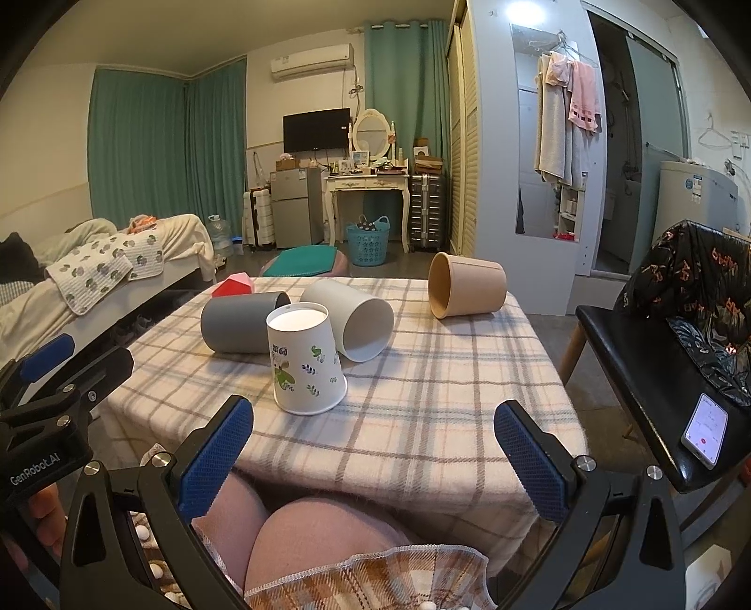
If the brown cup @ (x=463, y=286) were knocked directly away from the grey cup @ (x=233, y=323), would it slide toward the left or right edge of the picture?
right
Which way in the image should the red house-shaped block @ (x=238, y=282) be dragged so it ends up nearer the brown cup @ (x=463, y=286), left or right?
right
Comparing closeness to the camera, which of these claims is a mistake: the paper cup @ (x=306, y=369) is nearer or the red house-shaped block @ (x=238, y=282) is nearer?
the red house-shaped block is nearer
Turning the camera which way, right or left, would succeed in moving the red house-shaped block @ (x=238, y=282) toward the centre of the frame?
left
